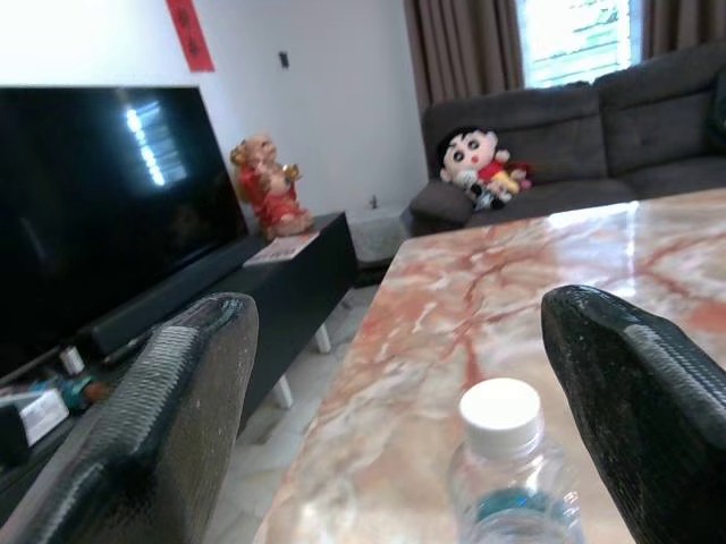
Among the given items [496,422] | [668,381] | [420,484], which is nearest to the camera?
[668,381]

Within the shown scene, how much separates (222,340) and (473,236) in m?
0.74

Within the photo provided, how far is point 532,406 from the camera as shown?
0.17 m

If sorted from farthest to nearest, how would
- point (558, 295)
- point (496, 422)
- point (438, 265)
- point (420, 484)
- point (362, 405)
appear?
point (438, 265) > point (362, 405) > point (420, 484) > point (496, 422) > point (558, 295)

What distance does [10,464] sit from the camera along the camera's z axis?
2.458ft

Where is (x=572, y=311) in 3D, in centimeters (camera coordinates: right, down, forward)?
(3.9, 0.8, 8.8)

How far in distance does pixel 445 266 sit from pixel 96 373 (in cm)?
79.3

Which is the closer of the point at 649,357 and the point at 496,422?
the point at 649,357

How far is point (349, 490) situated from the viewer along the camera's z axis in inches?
12.69

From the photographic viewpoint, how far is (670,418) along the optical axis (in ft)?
0.20

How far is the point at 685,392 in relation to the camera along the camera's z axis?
0.06 metres

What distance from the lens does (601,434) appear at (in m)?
0.08

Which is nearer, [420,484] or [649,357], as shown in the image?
[649,357]

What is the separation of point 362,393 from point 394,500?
0.431 feet

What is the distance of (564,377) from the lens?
3.69 inches

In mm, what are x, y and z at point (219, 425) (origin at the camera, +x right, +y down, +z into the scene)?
(-25, 26, 76)

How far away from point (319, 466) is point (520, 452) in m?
0.23

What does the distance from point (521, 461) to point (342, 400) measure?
280mm

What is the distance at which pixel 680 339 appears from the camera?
2.68 inches

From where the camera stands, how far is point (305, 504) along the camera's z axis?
1.051 ft

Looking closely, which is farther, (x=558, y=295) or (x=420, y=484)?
(x=420, y=484)

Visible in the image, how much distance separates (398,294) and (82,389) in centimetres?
64.5

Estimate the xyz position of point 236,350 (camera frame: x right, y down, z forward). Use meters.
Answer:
(-0.024, 0.015, 0.084)
